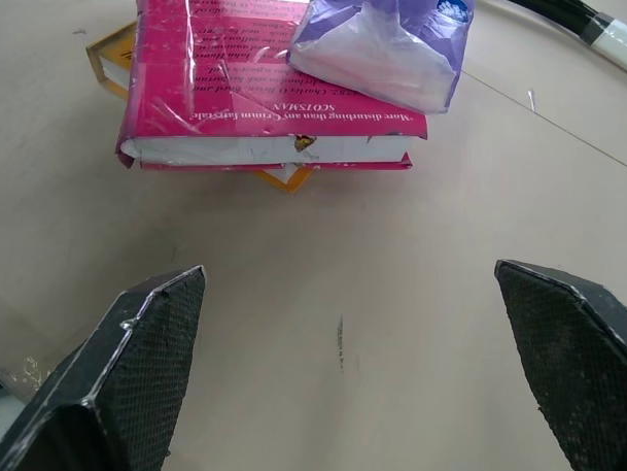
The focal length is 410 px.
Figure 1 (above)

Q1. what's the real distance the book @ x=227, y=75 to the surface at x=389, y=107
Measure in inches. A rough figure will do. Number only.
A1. 3

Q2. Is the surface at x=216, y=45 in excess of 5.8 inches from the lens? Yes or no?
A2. Yes.

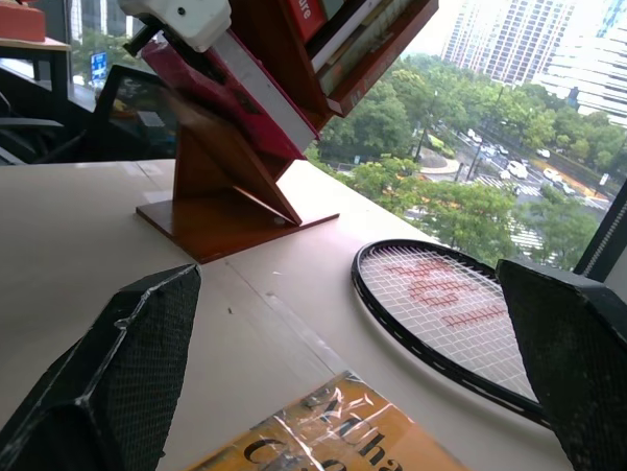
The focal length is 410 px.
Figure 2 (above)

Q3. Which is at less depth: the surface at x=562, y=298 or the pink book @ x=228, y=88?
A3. surface at x=562, y=298

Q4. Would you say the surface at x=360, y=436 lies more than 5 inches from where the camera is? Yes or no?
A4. Yes.

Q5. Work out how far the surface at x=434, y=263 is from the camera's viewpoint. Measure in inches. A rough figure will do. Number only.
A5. 22

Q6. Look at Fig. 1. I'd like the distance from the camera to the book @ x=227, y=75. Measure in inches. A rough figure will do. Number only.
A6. 8

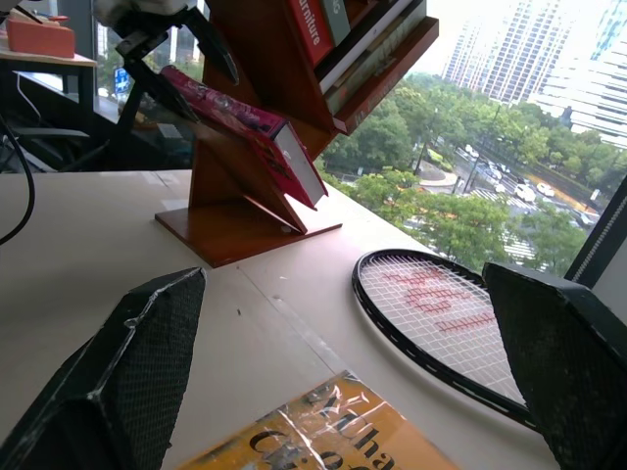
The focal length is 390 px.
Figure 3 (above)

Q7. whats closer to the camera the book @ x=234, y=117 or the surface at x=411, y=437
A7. surface at x=411, y=437

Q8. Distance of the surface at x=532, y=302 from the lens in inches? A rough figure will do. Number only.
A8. 3

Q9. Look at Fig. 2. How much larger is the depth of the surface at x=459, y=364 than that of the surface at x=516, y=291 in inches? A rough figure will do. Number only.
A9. 12

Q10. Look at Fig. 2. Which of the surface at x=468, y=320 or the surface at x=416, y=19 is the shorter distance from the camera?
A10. surface at x=468, y=320

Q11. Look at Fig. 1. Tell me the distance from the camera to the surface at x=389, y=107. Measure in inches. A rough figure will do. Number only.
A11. 9

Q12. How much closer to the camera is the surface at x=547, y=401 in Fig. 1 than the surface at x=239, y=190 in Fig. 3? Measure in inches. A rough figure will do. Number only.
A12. 23

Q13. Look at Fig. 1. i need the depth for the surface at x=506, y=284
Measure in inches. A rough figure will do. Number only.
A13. 4

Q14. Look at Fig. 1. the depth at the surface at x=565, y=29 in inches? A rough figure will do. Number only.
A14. 17

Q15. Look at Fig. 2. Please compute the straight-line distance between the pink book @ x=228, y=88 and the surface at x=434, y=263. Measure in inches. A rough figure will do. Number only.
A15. 14

